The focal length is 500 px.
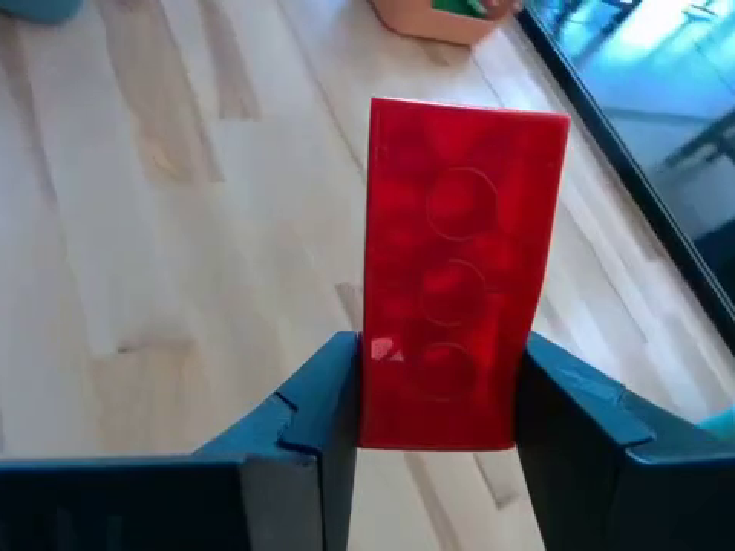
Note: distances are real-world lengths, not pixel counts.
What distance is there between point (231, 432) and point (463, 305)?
0.043 meters

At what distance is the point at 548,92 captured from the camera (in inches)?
22.27

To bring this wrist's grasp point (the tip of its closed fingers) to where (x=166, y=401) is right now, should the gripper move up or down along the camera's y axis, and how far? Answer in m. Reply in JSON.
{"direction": "down", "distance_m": 0.040}

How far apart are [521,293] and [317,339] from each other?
0.205m

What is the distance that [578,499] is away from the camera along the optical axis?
0.070 metres

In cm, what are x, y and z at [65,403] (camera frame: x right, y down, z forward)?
(-12.6, 5.3, 21.5)

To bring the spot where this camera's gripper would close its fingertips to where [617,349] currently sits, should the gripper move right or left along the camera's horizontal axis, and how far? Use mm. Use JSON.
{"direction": "right", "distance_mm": 189}

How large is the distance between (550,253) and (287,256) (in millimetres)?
237

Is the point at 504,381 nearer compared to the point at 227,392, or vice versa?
the point at 504,381

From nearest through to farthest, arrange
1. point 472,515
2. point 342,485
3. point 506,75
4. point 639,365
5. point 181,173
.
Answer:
point 342,485 < point 472,515 < point 181,173 < point 639,365 < point 506,75

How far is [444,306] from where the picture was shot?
0.288 ft

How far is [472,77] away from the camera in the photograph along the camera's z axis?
1.641 feet

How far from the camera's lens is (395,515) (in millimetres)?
253

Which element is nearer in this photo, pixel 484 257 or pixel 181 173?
pixel 484 257

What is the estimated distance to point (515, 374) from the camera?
92 mm

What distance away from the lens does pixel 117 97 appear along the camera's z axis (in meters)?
0.299

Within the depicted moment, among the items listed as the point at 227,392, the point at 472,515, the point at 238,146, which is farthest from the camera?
the point at 238,146

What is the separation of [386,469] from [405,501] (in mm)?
19

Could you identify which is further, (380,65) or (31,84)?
(380,65)

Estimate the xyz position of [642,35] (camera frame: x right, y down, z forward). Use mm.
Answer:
(2010, -1753, 3493)

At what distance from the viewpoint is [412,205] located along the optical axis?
0.274ft

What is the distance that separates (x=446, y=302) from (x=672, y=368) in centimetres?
42.4

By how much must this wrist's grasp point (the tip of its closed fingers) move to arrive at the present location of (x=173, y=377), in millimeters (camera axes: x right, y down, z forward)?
(-107, 30, 130)

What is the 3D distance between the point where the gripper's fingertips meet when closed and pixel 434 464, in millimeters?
190

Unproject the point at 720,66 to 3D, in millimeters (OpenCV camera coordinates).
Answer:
(2595, -1538, 3475)

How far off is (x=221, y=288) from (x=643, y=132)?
3146 mm

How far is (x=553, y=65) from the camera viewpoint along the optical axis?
1.948ft
